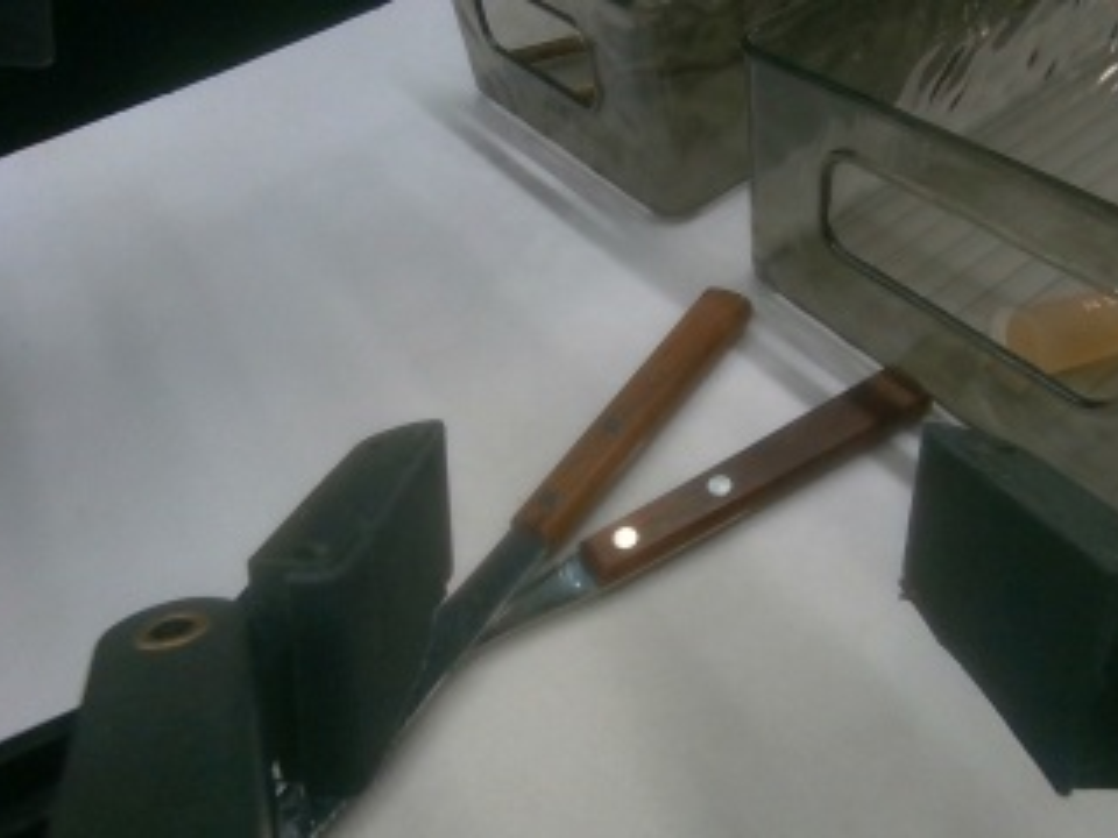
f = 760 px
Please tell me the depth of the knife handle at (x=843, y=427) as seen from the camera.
That's 192mm.

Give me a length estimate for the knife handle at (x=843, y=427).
I'd put the knife handle at (x=843, y=427) at 97mm.

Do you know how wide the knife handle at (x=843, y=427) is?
Something like 14mm.

